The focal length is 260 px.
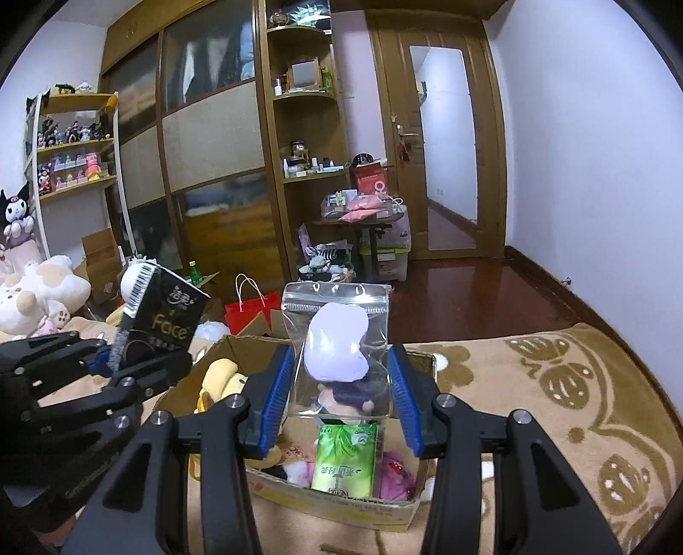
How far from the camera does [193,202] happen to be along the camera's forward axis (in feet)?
4.45

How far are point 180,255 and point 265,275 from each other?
0.59 metres

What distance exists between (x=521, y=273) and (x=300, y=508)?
198.1cm

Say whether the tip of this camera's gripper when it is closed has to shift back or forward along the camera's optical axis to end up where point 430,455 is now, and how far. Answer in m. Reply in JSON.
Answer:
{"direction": "back", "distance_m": 0.067}

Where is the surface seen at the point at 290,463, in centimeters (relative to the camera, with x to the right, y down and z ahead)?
(-4.8, 17.1, 20.5)

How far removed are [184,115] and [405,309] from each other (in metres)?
1.66

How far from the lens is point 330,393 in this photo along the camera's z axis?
11.3 cm

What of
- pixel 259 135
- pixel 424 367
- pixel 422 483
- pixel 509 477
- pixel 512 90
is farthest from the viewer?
pixel 512 90

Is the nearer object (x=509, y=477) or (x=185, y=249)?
(x=509, y=477)

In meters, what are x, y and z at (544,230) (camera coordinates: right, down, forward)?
(1.308, -0.343, 1.293)

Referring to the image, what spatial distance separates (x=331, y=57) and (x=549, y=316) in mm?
1883

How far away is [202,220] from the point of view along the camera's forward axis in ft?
4.59

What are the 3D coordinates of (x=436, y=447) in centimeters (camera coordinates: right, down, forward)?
(2.8, 4.7, 6.2)

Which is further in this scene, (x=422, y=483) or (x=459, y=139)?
(x=459, y=139)

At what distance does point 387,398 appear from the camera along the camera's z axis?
0.12 meters

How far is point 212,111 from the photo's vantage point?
1046mm

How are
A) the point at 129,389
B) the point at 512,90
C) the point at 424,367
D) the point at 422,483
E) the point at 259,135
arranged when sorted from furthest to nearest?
the point at 512,90, the point at 259,135, the point at 424,367, the point at 422,483, the point at 129,389

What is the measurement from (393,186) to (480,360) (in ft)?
5.22

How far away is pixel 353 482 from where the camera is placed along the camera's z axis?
0.509ft

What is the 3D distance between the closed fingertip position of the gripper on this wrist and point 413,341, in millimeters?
1084

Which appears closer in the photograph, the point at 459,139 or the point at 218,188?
the point at 218,188

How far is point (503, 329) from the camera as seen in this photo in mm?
1114

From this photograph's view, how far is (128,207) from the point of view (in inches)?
51.97

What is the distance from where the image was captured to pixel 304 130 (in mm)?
1293

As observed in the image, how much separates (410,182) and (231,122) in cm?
121.7

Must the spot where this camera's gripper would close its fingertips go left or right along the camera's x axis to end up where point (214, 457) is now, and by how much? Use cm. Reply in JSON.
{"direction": "left", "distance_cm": 3.3}

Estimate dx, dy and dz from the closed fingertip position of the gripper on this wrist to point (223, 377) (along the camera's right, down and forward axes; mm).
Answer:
(-108, 49, 84)
